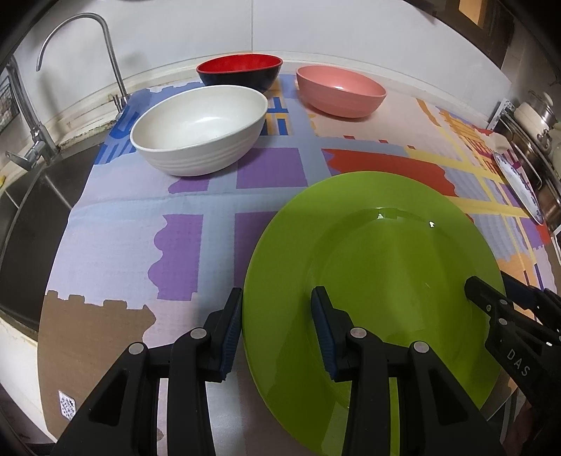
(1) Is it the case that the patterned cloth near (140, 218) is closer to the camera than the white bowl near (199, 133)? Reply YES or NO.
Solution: YES.
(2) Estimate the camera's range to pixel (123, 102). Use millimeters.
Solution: 231mm.
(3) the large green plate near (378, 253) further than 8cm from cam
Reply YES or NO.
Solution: YES.
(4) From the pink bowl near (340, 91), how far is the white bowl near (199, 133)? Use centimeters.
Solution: 16.7cm.
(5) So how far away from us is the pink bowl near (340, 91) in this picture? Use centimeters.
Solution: 19.7cm.
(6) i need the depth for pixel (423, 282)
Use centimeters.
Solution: 13.5cm.
